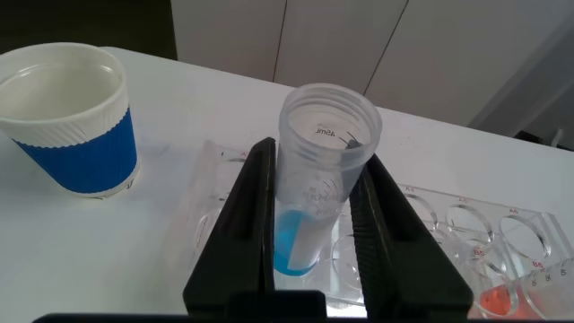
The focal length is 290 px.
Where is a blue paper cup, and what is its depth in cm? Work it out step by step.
Position in the image: (65, 106)
Edge pixels: (54, 43), (76, 194)
Span in the image = √((76 - 54)² + (194 - 43)²) = 153 px
Real span ≈ 10.7 cm
Distance = focal length · real span / span in the image = 290 · 10.7 / 153 = 20.3 cm
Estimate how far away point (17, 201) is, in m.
0.216
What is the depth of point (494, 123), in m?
1.109
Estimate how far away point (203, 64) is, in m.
1.058
